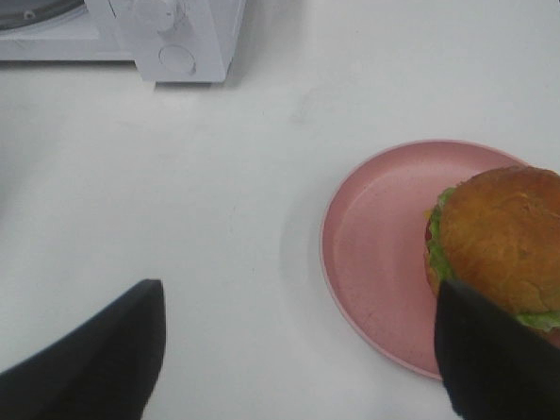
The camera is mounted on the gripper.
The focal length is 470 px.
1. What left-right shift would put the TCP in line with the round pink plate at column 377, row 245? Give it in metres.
Close to 0.068 metres right.
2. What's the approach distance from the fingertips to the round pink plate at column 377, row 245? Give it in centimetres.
24.8 centimetres more.
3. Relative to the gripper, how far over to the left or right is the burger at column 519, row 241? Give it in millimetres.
Around 135 millimetres right.
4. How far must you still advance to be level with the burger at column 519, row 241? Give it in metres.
0.153 metres ahead.
